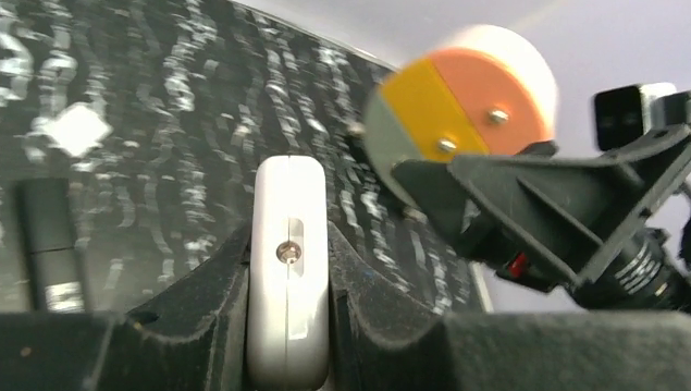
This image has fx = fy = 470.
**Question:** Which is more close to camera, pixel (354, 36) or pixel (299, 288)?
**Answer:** Pixel (299, 288).

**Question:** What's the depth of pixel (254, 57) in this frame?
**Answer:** 633 mm.

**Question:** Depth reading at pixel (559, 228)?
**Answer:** 241 mm.

